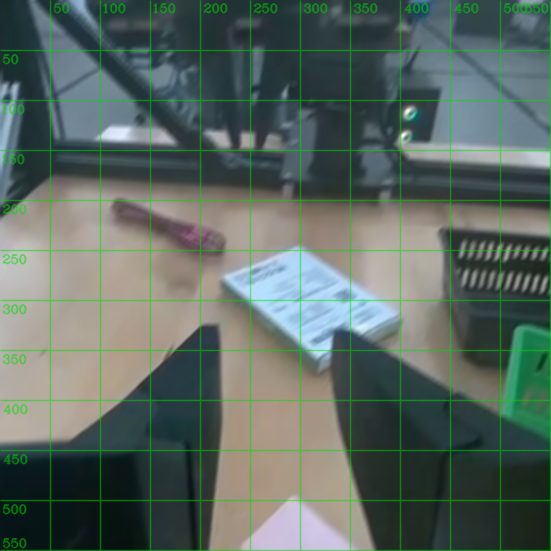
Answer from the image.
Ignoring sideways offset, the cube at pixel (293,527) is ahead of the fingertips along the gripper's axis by 7.3 cm.
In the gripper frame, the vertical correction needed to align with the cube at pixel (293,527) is 13.0 cm down.
